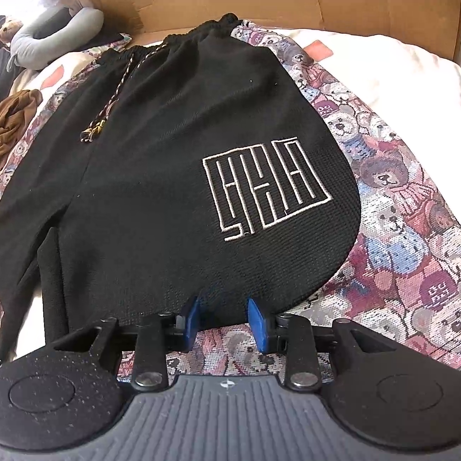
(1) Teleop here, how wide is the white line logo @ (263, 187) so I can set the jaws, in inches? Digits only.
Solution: 3.2
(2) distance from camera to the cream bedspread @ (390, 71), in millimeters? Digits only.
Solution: 218
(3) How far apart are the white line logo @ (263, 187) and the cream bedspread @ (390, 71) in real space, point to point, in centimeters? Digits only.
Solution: 23.1
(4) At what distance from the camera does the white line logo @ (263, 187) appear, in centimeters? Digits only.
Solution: 19.2
